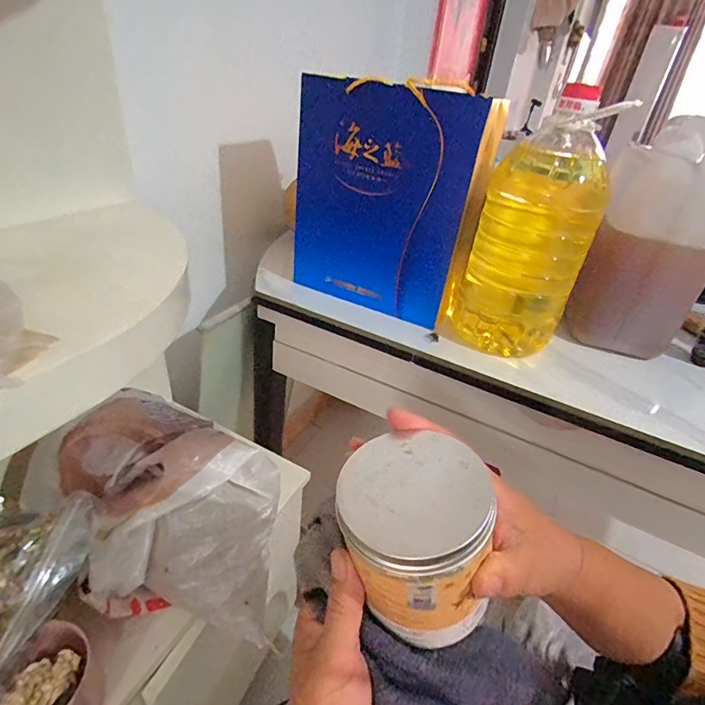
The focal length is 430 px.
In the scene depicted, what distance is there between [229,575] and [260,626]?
8.0 centimetres

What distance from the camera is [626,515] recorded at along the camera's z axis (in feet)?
2.06

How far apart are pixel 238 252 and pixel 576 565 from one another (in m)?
0.81

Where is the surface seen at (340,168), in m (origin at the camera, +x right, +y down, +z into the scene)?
(-0.018, -0.273, 0.640)

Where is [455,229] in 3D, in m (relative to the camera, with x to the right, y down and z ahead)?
(0.149, -0.178, 0.621)

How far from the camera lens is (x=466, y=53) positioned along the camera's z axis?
4.711ft

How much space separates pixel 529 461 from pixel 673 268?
1.144ft

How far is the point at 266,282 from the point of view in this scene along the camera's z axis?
0.76 m

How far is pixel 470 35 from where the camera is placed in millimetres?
1410

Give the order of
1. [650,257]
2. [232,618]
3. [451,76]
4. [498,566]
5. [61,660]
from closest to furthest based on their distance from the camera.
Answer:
[498,566] < [61,660] < [232,618] < [650,257] < [451,76]

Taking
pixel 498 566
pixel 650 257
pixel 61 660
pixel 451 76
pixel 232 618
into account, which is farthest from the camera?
pixel 451 76

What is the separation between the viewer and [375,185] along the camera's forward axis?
0.63m

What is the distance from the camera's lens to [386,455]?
257 mm

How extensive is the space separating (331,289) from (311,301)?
0.143 ft

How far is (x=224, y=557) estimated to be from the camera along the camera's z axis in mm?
492

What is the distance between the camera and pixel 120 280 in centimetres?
44.6

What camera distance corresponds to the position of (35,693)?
0.41 m

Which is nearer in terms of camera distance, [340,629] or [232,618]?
[340,629]

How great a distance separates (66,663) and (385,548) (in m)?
0.43

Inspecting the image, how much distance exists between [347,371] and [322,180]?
0.31m

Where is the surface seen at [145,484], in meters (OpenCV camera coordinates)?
(-0.228, 0.146, 0.474)

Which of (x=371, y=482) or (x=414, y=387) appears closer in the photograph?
(x=371, y=482)

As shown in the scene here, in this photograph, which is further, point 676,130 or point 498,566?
point 676,130
